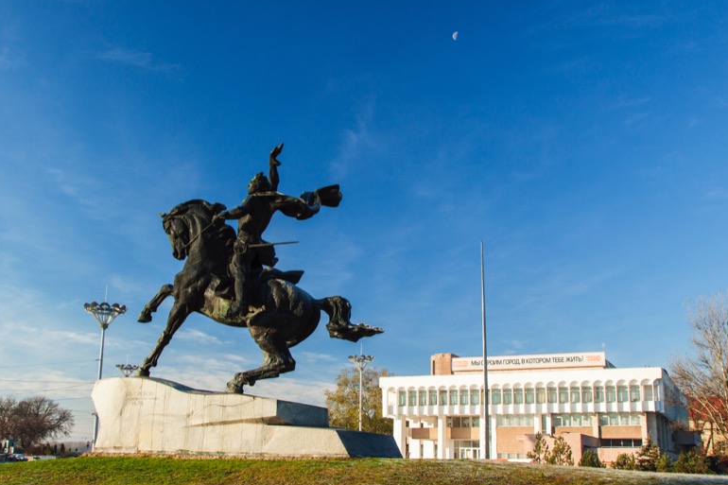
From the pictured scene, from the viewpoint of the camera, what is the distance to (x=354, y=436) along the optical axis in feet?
40.6

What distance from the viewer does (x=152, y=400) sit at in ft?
44.5

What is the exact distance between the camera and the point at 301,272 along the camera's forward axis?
14.7m

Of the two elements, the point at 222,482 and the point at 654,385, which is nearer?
the point at 222,482

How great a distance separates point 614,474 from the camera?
10.0 metres

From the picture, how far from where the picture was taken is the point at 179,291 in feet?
46.8

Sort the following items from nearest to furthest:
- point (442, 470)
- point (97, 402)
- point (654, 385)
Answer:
point (442, 470)
point (97, 402)
point (654, 385)

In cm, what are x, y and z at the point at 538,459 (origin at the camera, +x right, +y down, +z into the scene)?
(789, 980, 3145)

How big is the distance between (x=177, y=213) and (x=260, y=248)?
2253 mm

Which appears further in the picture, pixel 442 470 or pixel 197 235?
pixel 197 235

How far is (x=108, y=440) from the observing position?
13851mm

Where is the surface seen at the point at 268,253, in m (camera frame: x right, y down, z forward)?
(-1.97, 0.24, 14.39)

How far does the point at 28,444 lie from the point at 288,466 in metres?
78.7

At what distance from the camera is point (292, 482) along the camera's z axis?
1020cm

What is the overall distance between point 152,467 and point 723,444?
5410 cm

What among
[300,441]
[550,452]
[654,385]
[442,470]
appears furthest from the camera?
[654,385]

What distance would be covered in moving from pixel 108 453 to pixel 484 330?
915 inches

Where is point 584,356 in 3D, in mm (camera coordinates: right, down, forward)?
(23756, 12322, 74912)

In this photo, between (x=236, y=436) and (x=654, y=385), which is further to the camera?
(x=654, y=385)

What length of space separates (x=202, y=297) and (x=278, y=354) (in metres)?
1.99

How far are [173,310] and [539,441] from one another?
2650 cm

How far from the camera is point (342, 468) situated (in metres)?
10.7

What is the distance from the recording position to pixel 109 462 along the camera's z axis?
12604 millimetres
